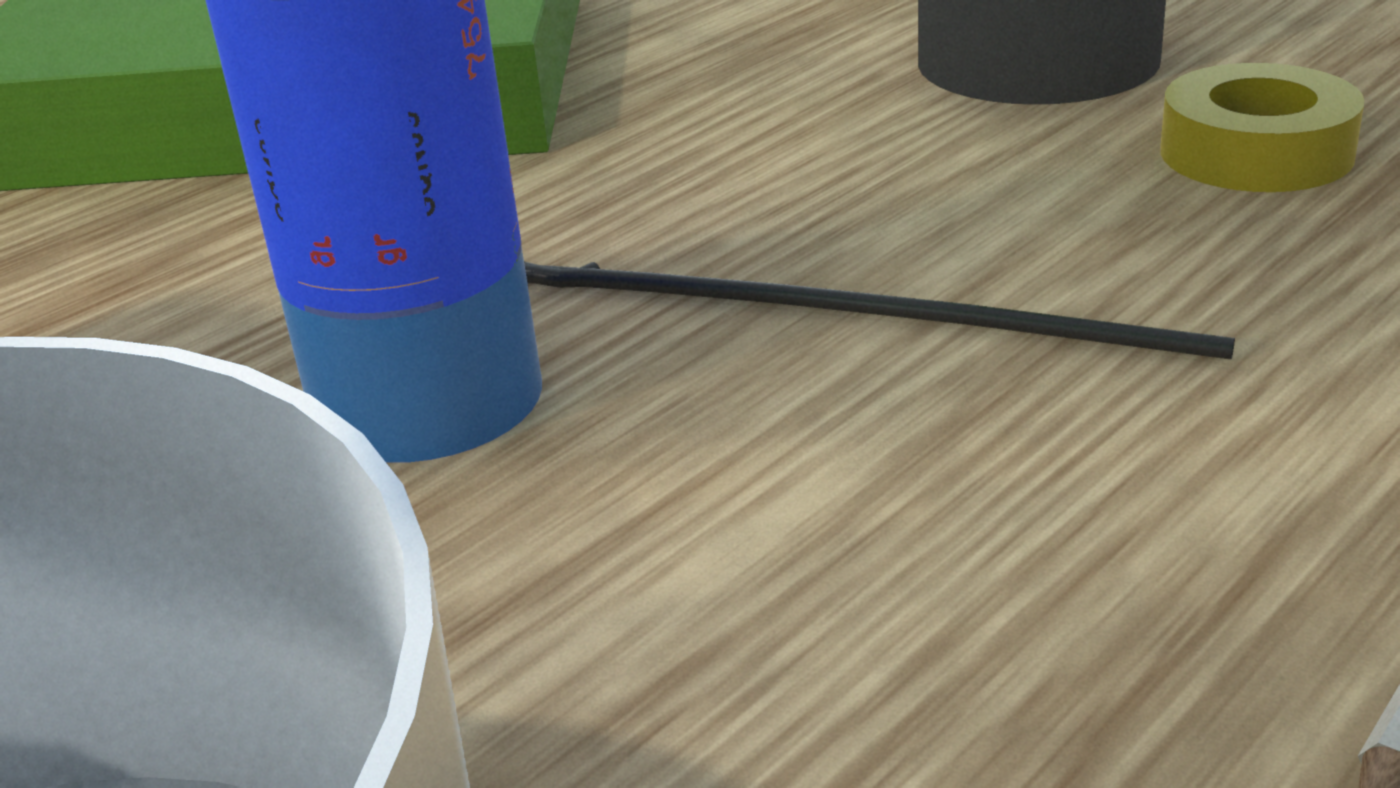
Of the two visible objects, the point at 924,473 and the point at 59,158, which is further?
the point at 59,158

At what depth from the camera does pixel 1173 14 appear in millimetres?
605

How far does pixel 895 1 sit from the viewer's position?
644mm

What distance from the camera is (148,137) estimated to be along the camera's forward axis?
0.532 m

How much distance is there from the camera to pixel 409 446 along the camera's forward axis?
376 millimetres

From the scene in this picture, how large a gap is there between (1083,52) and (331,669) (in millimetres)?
373

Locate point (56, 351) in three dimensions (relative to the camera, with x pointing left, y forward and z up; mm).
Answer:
(100, 241, 7)

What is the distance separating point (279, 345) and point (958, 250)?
195mm

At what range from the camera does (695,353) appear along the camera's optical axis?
0.412 m

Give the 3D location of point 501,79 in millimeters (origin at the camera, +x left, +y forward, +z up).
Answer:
(67, 521, 105)

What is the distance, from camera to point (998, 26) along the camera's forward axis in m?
0.529

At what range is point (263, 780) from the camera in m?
0.280

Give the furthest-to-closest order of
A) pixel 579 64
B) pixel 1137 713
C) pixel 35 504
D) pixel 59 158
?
pixel 579 64, pixel 59 158, pixel 1137 713, pixel 35 504

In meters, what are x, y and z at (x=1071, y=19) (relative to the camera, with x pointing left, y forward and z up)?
(-0.125, 0.522, 0.126)

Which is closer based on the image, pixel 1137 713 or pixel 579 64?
pixel 1137 713

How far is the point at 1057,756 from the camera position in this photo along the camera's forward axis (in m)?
0.280

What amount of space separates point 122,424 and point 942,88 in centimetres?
37.8

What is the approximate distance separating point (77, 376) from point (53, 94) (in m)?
0.321

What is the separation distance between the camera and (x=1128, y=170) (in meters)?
0.488

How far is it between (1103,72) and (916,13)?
11.6cm

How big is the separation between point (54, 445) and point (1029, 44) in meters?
0.374

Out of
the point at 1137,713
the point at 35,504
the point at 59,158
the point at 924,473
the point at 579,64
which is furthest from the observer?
the point at 579,64
